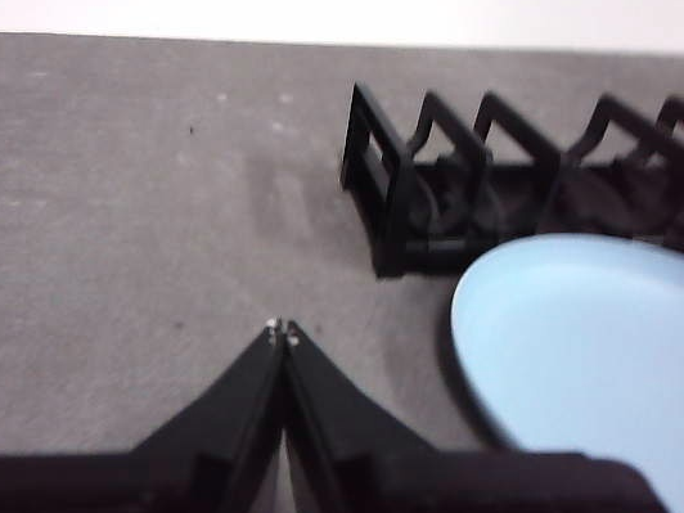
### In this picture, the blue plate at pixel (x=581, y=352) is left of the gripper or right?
right

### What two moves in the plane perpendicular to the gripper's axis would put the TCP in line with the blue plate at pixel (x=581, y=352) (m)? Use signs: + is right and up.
[0.162, -0.105]

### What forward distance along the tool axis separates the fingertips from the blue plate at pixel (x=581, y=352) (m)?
0.158

